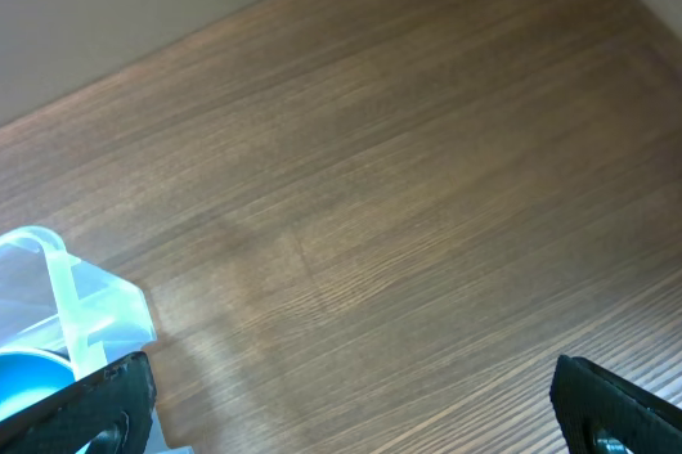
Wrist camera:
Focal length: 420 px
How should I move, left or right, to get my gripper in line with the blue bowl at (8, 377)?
left

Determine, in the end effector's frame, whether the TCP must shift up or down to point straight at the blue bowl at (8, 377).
down

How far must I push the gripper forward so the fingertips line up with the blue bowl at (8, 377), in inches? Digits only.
7.5

